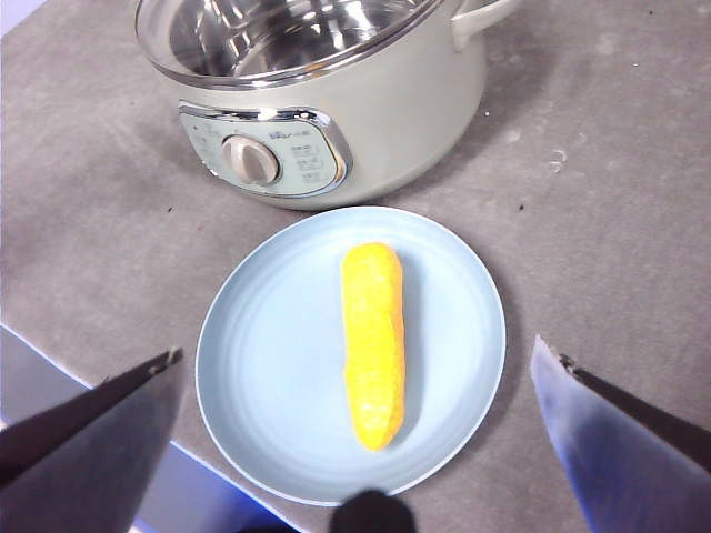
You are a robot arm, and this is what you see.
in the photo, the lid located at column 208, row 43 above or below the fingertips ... above
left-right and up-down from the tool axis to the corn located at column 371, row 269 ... 0.5 cm right; 4.6 cm down
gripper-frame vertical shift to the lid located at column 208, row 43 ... 9.3 cm up
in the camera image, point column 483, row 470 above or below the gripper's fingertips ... below
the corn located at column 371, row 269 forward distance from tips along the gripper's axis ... 18.1 cm
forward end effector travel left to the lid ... 33.6 cm
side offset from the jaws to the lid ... 12.7 cm left
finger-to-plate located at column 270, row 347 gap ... 22.5 cm
